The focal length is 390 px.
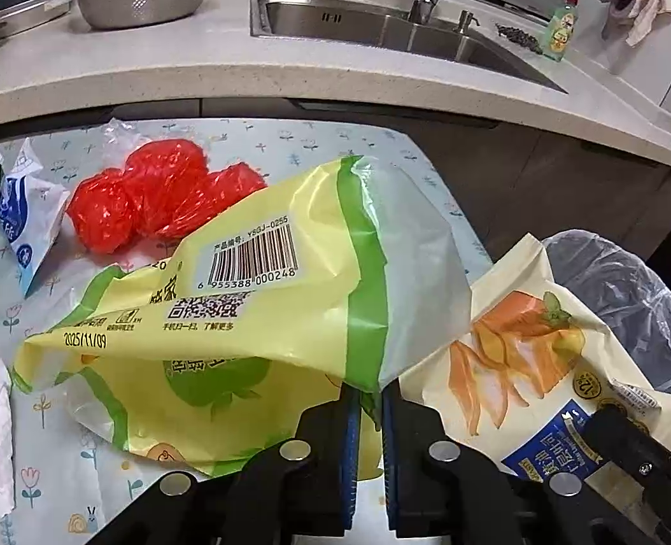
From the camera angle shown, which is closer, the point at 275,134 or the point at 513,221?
the point at 275,134

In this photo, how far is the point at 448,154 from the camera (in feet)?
1.767

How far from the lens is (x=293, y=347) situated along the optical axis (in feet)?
0.296

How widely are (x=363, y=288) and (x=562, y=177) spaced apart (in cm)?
69.2

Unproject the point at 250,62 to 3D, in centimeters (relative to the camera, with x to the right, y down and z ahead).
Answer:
(-9.7, -22.8, 37.8)

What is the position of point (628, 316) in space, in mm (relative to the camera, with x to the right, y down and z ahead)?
(356, 55, 379)

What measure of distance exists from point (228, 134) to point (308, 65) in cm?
11.6

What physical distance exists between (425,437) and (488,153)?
56.1 centimetres

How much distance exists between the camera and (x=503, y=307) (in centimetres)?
17.1

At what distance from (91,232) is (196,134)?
0.194 meters

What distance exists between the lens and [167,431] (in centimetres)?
15.2

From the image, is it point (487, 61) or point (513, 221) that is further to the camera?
point (487, 61)

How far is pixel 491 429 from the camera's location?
15.7 cm

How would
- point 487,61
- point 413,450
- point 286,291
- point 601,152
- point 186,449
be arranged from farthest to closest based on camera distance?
point 487,61
point 601,152
point 186,449
point 286,291
point 413,450

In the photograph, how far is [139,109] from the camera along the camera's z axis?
0.382m

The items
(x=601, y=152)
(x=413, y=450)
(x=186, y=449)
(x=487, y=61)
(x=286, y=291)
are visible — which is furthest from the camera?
(x=487, y=61)

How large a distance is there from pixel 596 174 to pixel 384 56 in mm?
494

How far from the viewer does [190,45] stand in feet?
1.317

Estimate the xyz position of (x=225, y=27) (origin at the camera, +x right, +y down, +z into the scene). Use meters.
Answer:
(-0.166, -0.349, 0.469)

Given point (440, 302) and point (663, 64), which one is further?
point (663, 64)

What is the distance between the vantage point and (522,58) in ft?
2.304

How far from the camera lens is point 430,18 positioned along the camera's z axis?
2.699 feet

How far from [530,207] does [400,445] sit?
0.708 metres
